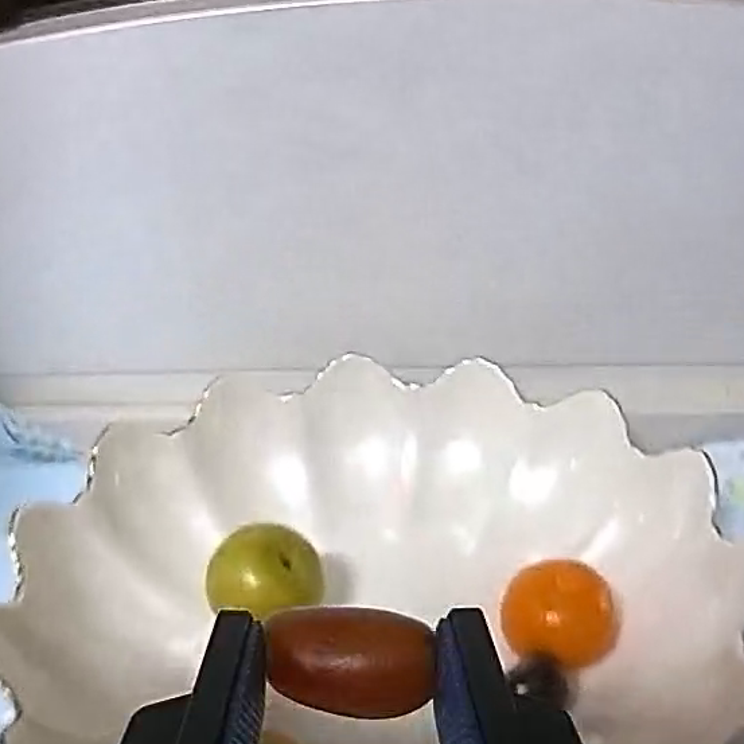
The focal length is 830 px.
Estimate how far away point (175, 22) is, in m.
0.344
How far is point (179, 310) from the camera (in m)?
0.421
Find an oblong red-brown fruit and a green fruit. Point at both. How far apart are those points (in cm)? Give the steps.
Oblong red-brown fruit: pixel (351, 662), depth ≈ 11.7 cm
Green fruit: pixel (264, 568), depth ≈ 31.3 cm
Offset across the image ≈ 4.0 cm
Depth offset = 31.3 − 11.7 = 19.6 cm
Straight-line distance = √(offset across the image² + depth offset²) = √(4.0² + 19.6²) = 20.0 cm
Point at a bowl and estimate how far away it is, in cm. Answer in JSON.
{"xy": [55, 548], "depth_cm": 32.0}
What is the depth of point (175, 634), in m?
0.337
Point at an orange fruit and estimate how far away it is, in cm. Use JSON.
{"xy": [560, 611], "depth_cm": 29.5}
